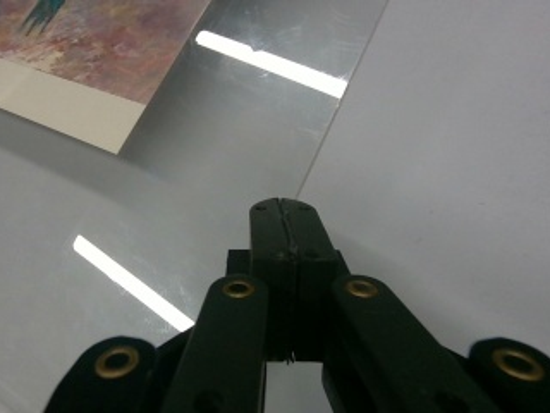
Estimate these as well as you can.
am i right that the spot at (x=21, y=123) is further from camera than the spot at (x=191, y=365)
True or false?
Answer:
True
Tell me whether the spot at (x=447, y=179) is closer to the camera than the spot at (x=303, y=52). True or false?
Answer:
True
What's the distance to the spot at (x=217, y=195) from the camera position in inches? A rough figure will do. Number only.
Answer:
6
